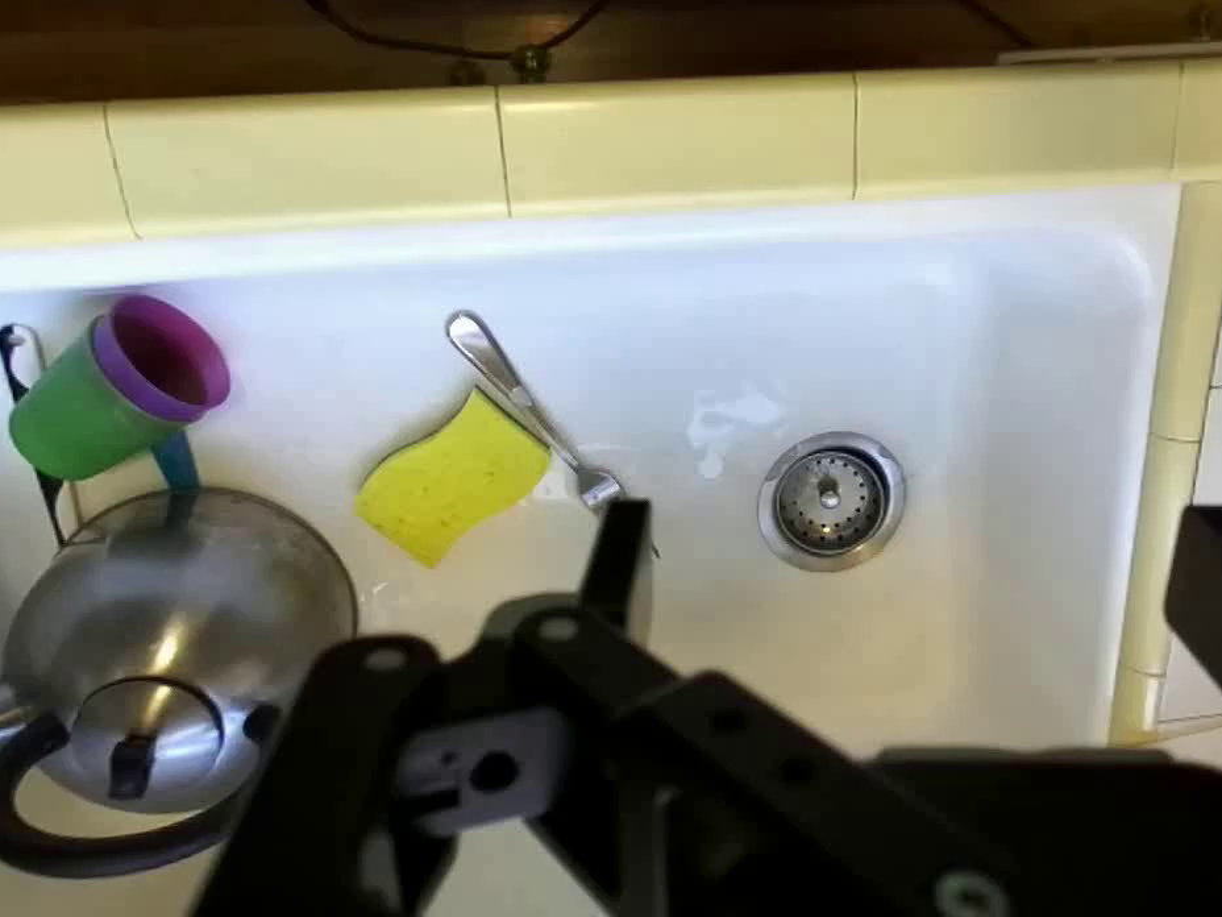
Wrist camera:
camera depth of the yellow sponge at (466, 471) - 63.9 cm
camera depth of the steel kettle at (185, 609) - 56.6 cm
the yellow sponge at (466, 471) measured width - 6.6 cm
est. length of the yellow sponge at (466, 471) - 11.7 cm
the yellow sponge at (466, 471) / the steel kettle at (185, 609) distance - 18.1 cm
